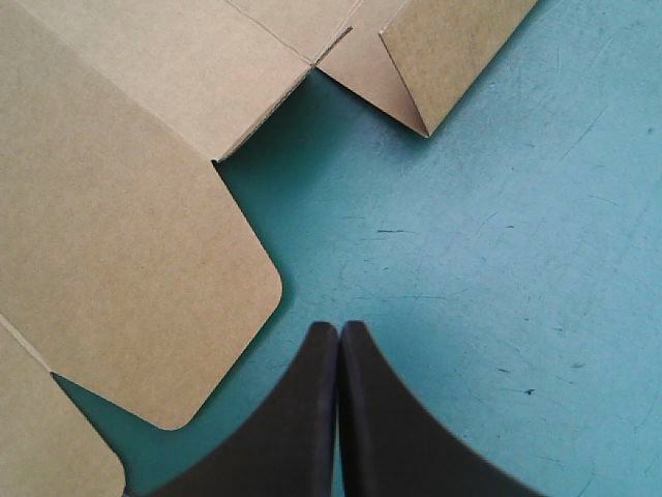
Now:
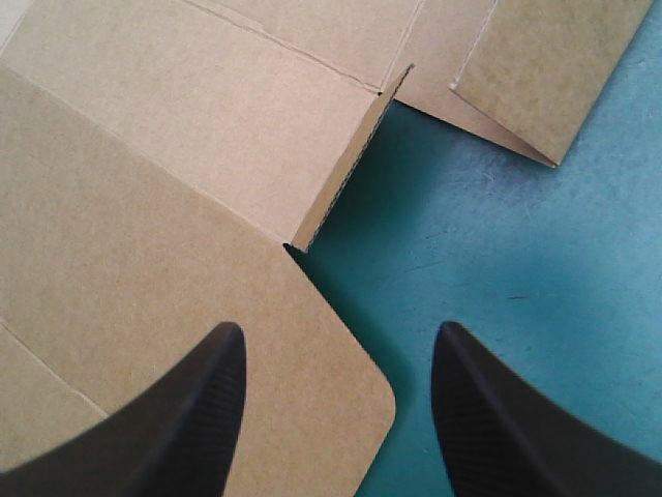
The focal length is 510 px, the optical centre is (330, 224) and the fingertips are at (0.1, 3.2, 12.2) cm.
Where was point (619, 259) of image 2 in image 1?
[457, 212]
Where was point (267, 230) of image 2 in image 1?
[199, 147]
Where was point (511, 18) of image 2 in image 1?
[422, 3]
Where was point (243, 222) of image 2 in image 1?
[178, 137]
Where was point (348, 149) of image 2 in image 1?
[279, 98]
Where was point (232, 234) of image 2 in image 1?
[165, 146]
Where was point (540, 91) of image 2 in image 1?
[429, 67]
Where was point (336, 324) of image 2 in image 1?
[245, 228]
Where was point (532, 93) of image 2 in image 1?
[424, 65]
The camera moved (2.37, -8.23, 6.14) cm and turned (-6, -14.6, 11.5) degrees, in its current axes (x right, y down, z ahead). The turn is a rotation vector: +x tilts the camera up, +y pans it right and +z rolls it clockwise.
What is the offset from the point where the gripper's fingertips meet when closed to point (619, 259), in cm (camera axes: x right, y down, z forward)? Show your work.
Same point in image 1: (457, 212)
Lens distortion: small
Corrected for the turn = (457, 212) rotated by (6, 14.6, -11.5) degrees = (598, 112)
Disparity in y = 112 - 259 = -147 px
Pixels from centre = 112 - 224 = -112 px
Depth = (focal length * move down - pixels from centre * move ahead) / disparity = (510 * (-8.23) - (-112) * 6.14) / (-147) = (-4197.3 - (-687.68)) / (-147) = -3509.62 / (-147) = 23.9 cm
Right of the camera = (x - centre x) * depth / focal length = (619 - 330) * 23.9 / 510 = 13.5 cm
Down from the camera = (y - centre y) * depth / focal length = (259 - 224) * 23.9 / 510 = 1.6 cm
From the fingertips = (right, down, depth) - fingertips = (13.5, 1.6, 23.9) - (0.1, 3.2, 12.2) = (13.4, -1.6, 11.7) cm
If I closed now, would that point be between the fingertips? no
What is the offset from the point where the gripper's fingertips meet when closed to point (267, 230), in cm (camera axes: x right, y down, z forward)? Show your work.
Same point in image 1: (199, 147)
Lens distortion: small
Corrected for the turn = (199, 147) rotated by (6, 14.6, -11.5) degrees = (312, 110)
Disparity in y = 110 - 230 = -120 px
Pixels from centre = 110 - 224 = -114 px
Depth = (focal length * move down - pixels from centre * move ahead) / disparity = (510 * (-8.23) - (-114) * 6.14) / (-120) = (-4197.3 - (-699.96)) / (-120) = -3497.34 / (-120) = 29.1 cm
Right of the camera = (x - centre x) * depth / focal length = (267 - 330) * 29.1 / 510 = -3.6 cm
Down from the camera = (y - centre y) * depth / focal length = (230 - 224) * 29.1 / 510 = 0.3 cm
From the fingertips = (right, down, depth) - fingertips = (-3.6, 0.3, 29.1) - (0.1, 3.2, 12.2) = (-3.7, -2.9, 16.9) cm
If I closed now, would that point be between the fingertips? no
